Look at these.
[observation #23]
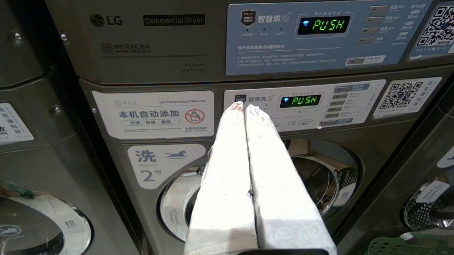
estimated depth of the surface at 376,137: 23.8 in
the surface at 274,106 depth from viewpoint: 18.5 in
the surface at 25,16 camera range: 14.2 in
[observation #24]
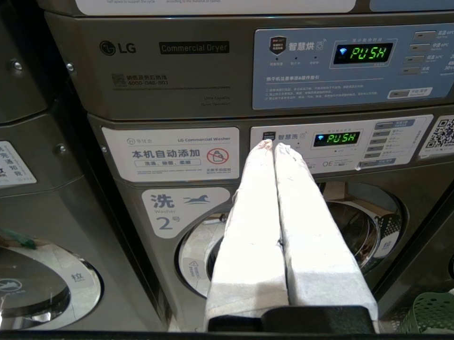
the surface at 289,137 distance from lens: 17.7 in
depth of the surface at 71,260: 26.7 in
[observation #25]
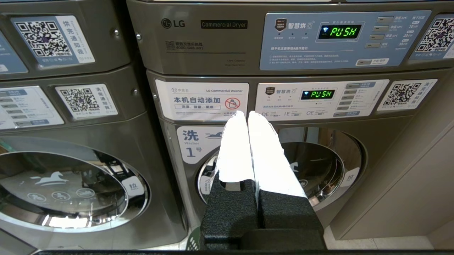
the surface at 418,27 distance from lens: 15.9 in
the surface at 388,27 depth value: 15.6 in
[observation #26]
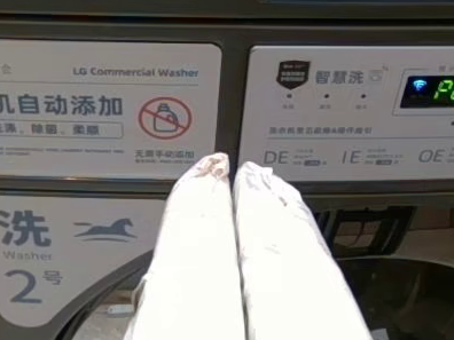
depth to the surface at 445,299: 25.7 in
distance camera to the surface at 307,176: 20.2 in
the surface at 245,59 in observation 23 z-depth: 15.5 in
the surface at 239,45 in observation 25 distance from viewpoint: 15.8 in
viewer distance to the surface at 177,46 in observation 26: 17.1 in
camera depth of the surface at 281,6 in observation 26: 16.7 in
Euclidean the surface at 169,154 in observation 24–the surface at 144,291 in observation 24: 23.1 in
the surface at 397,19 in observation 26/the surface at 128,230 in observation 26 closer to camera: The surface at 397,19 in observation 26
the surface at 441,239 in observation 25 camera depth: 44.9 in
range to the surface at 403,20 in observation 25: 15.3 in
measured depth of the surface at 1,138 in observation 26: 18.6 in
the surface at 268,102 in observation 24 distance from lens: 15.8 in
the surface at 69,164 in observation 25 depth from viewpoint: 25.6 in
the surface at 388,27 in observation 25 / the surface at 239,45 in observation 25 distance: 10.2 in
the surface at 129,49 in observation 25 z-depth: 18.2 in
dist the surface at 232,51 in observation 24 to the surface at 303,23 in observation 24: 3.2 in
